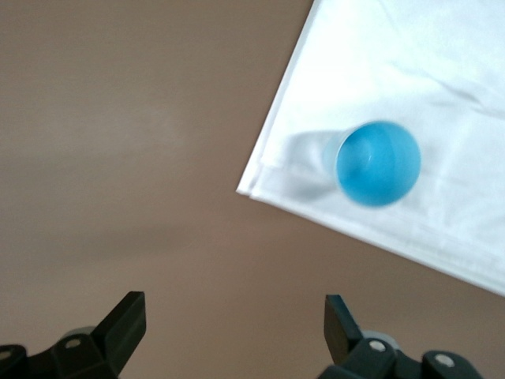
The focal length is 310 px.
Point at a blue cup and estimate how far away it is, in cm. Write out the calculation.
Pixel: (375, 165)
Endpoints: (338, 182), (416, 143)
Apparent size = sqrt((416 - 338)**2 + (182 - 143)**2) = 87 px
Physical size ~ 8.7 cm
Depth = focal length * physical size / apparent size = 310 * 8.7 / 87 = 31.0 cm
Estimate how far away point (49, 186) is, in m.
0.347
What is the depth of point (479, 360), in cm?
40.2
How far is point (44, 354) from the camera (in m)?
0.106
